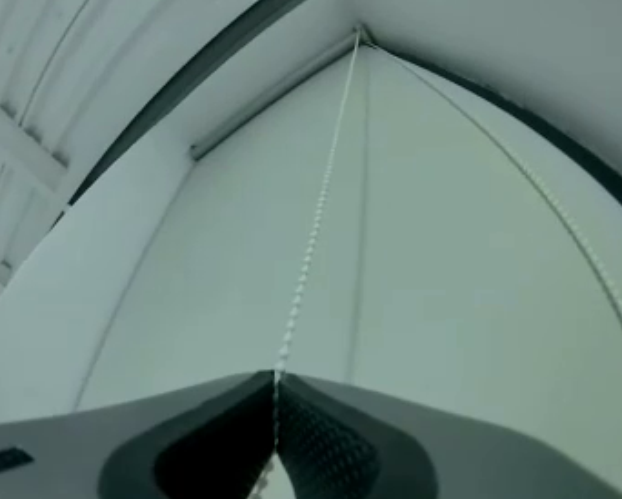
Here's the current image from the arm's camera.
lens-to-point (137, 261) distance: 646 millimeters
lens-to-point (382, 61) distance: 615 millimeters
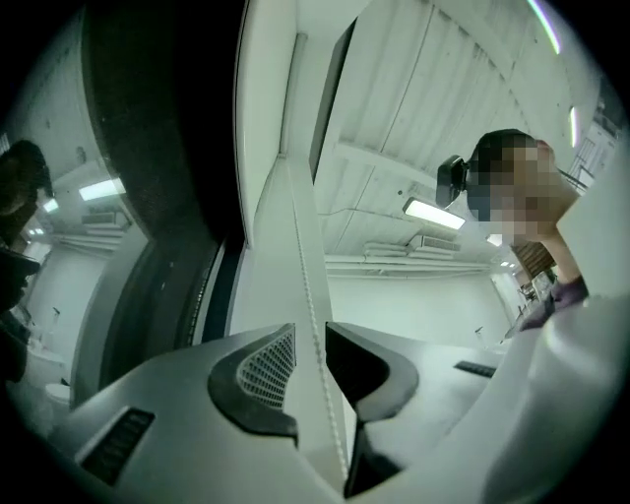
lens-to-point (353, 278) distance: 2616 millimeters
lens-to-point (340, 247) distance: 2512 millimeters
